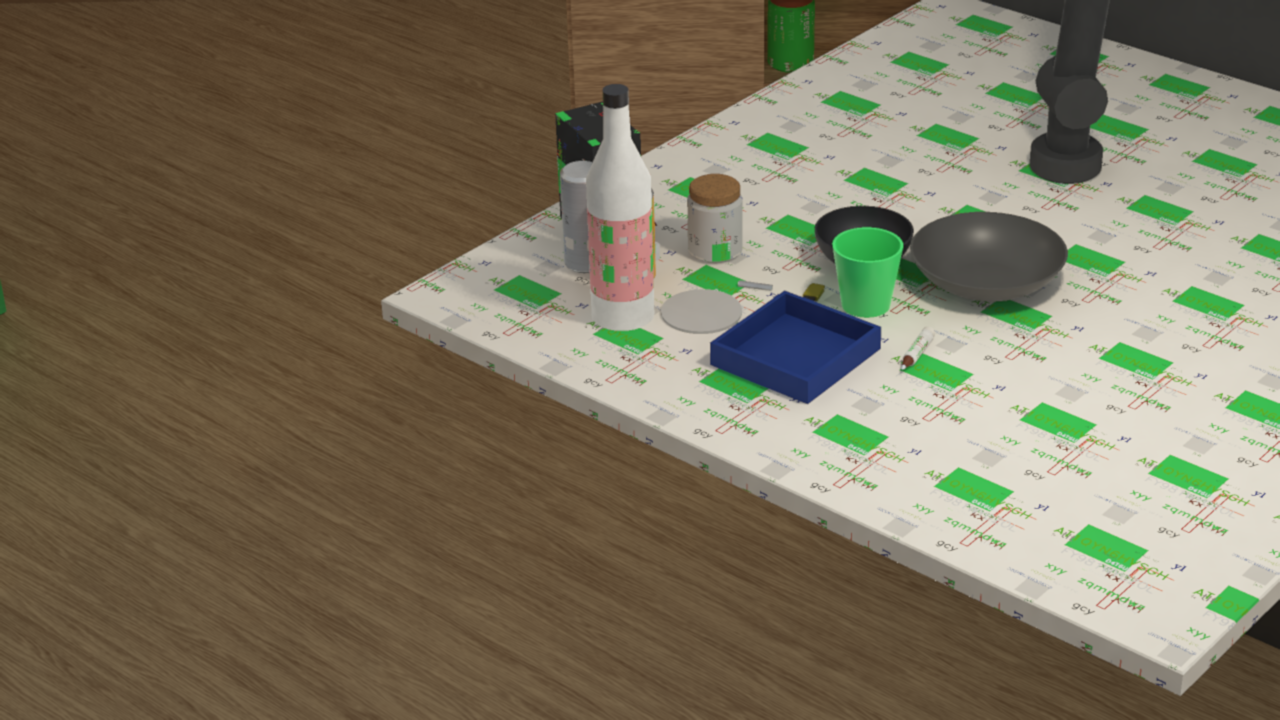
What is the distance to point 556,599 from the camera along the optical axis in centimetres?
395.2

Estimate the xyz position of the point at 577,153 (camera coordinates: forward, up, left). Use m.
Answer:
(2.994, 0.258, 0.078)

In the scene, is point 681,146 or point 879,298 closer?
point 879,298

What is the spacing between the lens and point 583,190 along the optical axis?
2916 mm

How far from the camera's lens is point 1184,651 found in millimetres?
2338

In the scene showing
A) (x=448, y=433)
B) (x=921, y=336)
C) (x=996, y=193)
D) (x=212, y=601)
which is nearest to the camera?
(x=921, y=336)

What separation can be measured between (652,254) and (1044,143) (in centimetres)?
63.5

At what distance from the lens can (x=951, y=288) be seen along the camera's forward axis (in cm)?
286.3

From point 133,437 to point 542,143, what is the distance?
1.341m

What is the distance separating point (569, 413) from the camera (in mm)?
4418

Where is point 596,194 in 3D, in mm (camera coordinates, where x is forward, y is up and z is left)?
(2778, 192, 51)

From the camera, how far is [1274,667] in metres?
3.761

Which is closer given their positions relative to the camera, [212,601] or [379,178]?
[212,601]

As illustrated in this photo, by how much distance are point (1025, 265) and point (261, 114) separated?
290.5cm

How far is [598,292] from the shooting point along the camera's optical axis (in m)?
2.852

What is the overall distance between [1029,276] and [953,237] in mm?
112

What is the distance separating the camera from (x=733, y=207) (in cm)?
295.8

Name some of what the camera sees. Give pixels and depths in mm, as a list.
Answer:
- cup (867, 270): 2830 mm
- bowl (988, 255): 2984 mm
